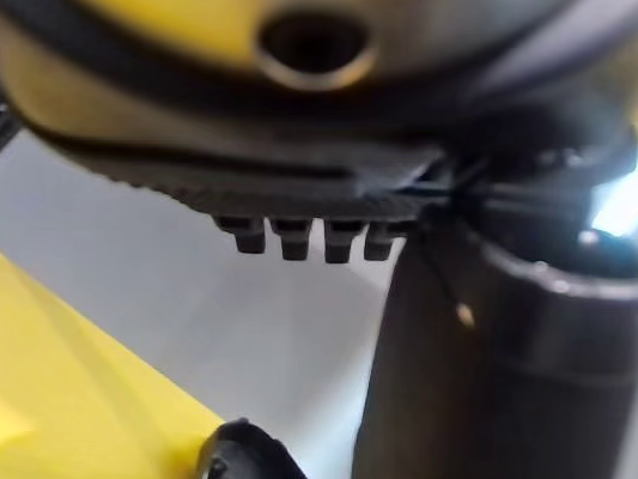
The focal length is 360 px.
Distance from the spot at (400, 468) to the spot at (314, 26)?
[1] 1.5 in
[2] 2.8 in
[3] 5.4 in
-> 2
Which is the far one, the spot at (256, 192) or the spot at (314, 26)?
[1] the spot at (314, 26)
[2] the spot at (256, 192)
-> 2
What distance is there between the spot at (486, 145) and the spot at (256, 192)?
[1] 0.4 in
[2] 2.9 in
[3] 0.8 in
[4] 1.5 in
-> 4
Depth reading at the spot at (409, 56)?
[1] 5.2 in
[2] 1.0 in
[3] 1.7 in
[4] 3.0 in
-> 3
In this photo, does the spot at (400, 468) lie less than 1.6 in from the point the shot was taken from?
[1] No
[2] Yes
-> 1
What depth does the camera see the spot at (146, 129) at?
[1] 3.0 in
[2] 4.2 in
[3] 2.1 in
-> 3
